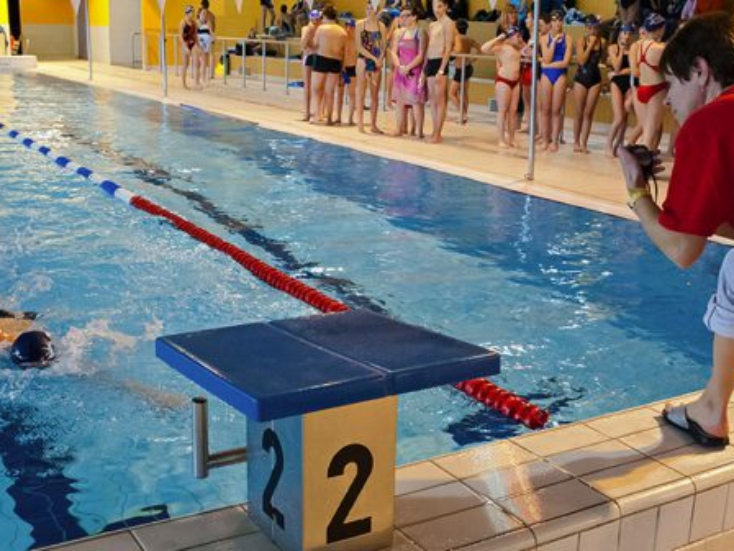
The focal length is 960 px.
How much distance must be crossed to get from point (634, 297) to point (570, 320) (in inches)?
24.6

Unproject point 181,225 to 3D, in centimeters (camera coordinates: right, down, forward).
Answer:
(-121, -33, 634)

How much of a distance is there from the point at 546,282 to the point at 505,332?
36.3 inches

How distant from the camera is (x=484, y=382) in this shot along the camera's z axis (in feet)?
11.9

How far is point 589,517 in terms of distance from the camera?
6.81 feet

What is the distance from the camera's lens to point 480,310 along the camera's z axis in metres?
4.70

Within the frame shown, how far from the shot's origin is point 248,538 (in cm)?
196

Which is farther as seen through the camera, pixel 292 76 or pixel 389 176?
pixel 292 76

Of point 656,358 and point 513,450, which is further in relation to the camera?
point 656,358

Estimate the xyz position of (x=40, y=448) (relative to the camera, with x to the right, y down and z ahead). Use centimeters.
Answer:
(-105, 56, 314)

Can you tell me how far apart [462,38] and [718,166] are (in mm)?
11844

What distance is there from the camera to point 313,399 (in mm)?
1642

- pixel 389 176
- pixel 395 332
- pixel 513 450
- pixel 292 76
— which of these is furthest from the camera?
pixel 292 76

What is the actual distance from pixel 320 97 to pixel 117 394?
28.9 feet

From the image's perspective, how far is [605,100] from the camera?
12.4m

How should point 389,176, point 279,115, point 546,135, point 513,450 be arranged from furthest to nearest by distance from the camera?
point 279,115 → point 546,135 → point 389,176 → point 513,450

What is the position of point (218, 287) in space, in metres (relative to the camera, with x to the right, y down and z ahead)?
(-0.77, 0.06, 5.03)

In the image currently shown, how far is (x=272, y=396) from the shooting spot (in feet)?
5.22

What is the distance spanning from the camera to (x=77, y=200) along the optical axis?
716 cm

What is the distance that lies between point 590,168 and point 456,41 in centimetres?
269

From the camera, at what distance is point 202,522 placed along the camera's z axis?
79.8 inches

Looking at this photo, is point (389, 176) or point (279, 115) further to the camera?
point (279, 115)

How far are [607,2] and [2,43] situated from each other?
16.0 m
